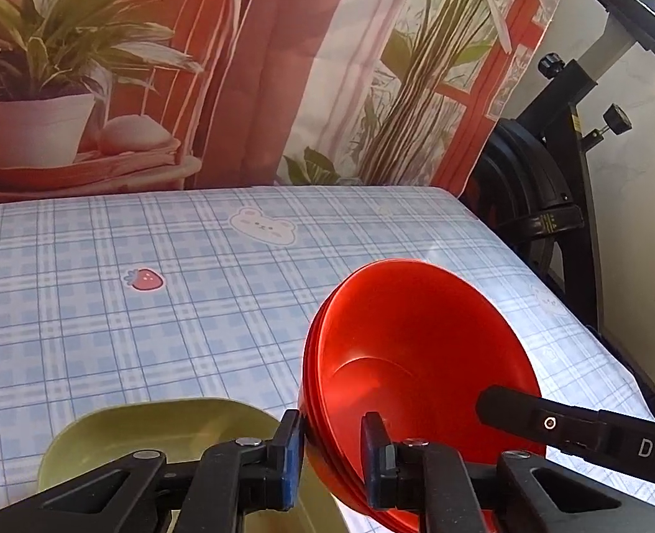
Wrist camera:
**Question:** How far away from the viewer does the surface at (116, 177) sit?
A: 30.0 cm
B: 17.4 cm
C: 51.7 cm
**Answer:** C

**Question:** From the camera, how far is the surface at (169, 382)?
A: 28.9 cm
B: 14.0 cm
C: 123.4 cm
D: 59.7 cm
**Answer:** A

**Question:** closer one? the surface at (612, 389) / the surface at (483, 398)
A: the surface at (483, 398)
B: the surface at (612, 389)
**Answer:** A

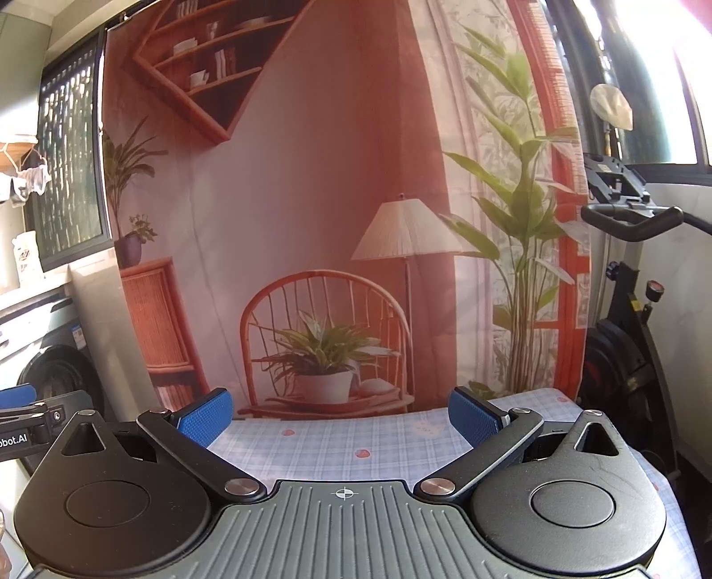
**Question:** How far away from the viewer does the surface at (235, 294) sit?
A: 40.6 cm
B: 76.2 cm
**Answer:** B

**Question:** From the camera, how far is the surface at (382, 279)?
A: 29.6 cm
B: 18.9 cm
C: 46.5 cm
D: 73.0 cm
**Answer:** D

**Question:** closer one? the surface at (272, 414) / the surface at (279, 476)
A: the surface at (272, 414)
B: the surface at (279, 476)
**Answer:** B

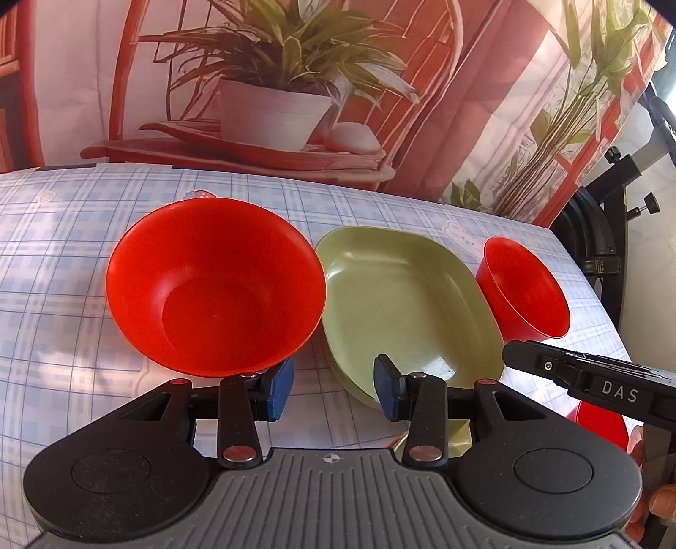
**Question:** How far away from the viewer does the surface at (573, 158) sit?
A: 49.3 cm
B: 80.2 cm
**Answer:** A

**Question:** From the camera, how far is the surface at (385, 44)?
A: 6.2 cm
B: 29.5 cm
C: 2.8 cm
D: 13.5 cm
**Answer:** B

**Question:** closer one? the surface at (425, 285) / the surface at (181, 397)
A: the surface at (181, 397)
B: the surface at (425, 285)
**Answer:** A

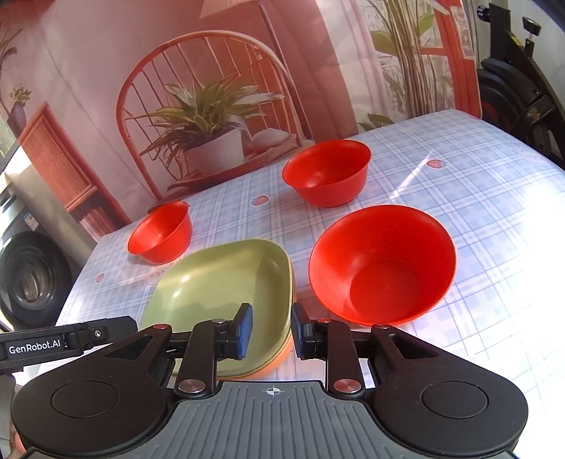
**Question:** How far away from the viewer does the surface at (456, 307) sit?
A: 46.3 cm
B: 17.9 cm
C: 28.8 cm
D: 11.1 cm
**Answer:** B

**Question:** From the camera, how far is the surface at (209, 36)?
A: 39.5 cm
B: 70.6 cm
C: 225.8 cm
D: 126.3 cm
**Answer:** A

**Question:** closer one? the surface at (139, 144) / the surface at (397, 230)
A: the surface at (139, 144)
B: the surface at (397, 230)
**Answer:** B

